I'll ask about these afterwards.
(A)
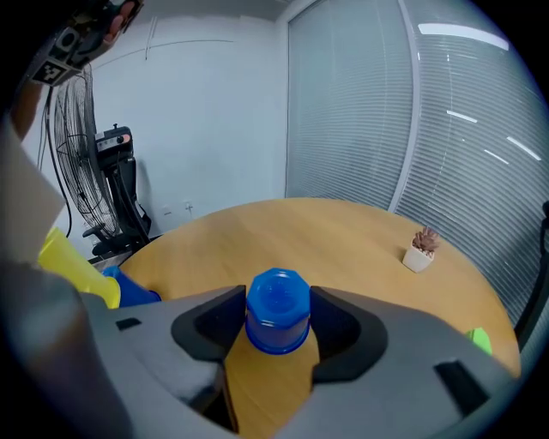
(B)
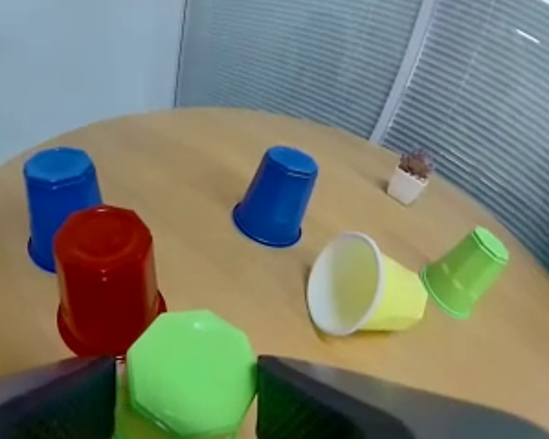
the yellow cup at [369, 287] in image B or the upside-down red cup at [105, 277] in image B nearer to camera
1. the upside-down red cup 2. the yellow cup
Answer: 1.
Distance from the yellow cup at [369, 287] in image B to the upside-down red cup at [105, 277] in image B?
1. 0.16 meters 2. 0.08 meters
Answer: 1.
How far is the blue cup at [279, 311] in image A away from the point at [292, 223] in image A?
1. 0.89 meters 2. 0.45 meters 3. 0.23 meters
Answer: 3.
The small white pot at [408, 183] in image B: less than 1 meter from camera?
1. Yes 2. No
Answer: 1.
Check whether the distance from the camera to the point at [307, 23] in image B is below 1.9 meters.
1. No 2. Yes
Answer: 2.
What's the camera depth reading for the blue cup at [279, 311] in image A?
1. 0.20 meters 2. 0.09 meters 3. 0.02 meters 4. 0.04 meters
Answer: 2.
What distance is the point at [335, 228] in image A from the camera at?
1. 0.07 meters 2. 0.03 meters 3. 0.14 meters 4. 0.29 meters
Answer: 4.
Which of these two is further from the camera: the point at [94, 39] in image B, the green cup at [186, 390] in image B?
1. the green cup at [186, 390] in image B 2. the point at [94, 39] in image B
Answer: 2.
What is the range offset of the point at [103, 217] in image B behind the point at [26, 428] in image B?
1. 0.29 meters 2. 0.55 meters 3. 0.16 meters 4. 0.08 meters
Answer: 4.
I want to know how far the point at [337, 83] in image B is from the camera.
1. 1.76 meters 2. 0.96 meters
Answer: 2.
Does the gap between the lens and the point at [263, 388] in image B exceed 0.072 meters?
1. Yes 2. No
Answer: 1.
